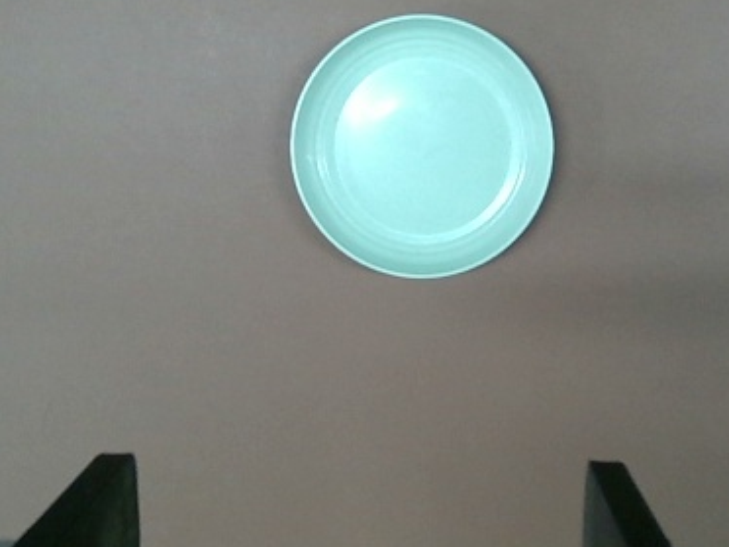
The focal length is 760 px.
**Question:** Along the hand's own axes, what displacement gets it to the green plate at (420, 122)? Round it. Write numbers in words.
**Answer:** right two centimetres, up nine centimetres, forward forty-four centimetres

